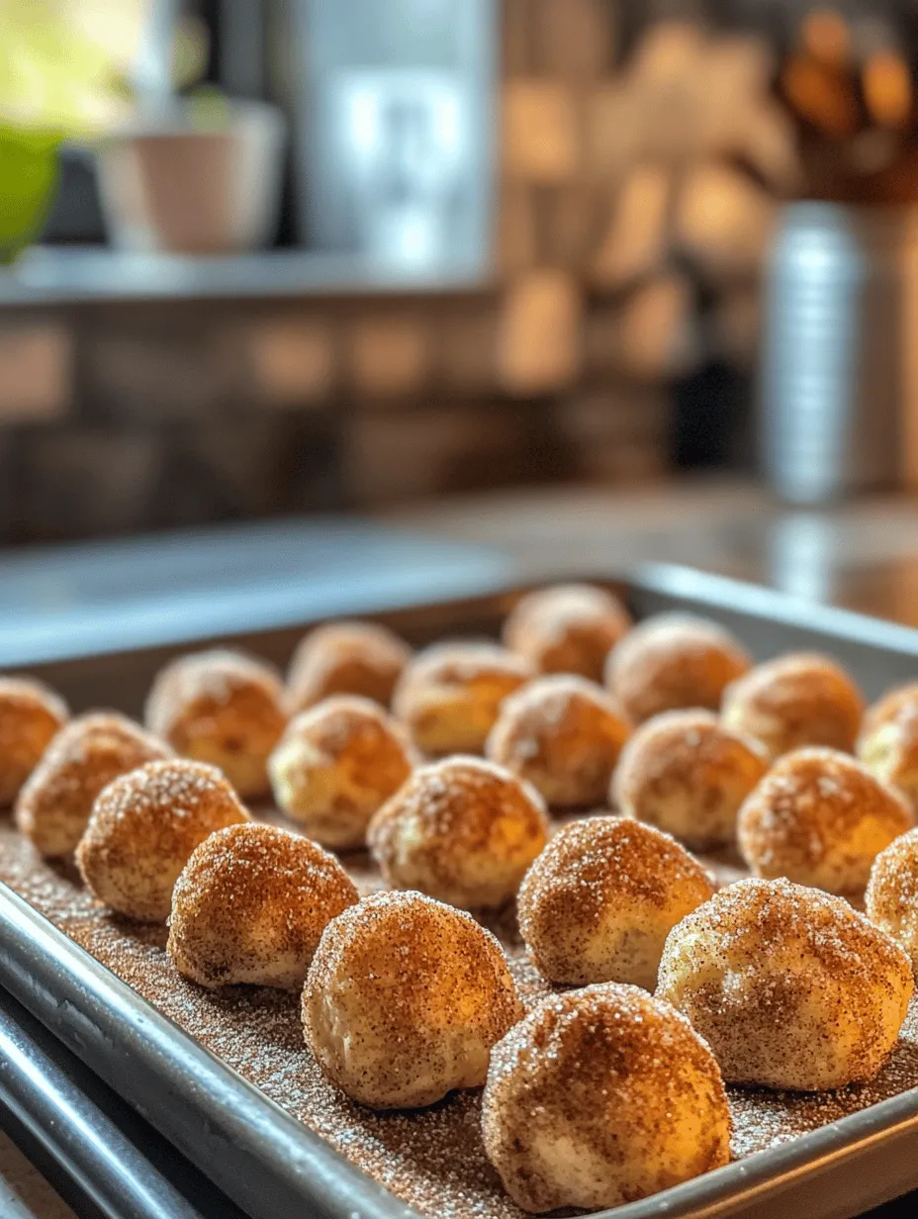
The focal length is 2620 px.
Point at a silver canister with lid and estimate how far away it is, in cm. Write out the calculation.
Position in the image: (838, 351)
Opposite edges: (830, 500), (848, 208)
Size in the image = √((848 - 830)² + (500 - 208)²) = 293 px
Physical size ≈ 18.3 cm
Distance = focal length × physical size / size in the image = 2620 × 18.3 / 293 = 163.6 cm
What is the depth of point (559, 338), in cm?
168.8
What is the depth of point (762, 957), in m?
0.93
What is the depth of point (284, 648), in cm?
125.5
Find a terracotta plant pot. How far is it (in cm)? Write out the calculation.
Position in the image: (194, 182)
Opposite edges: (104, 204), (282, 160)
Size in the image = √((282 - 104)² + (204 - 160)²) = 183 px
Physical size ≈ 11.6 cm
Distance = focal length × physical size / size in the image = 2620 × 11.6 / 183 = 166.1 cm
